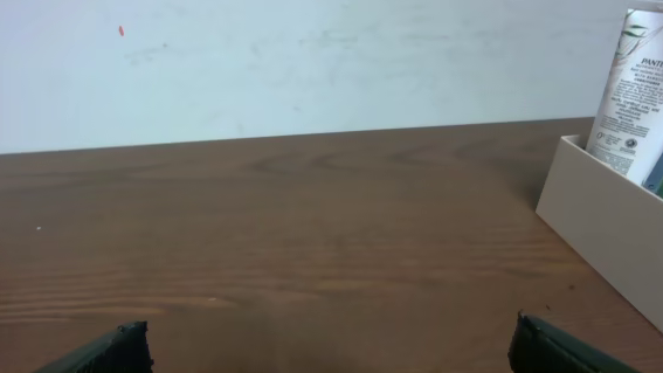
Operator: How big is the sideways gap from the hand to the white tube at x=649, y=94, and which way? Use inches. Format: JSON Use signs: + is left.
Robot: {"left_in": -10.1}
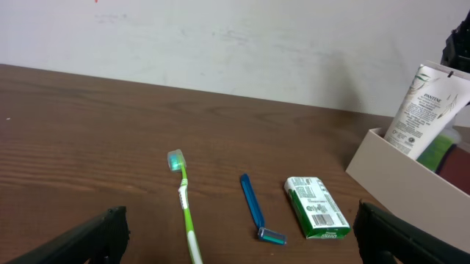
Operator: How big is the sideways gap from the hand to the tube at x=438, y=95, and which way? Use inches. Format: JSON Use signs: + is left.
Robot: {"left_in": -10.2}
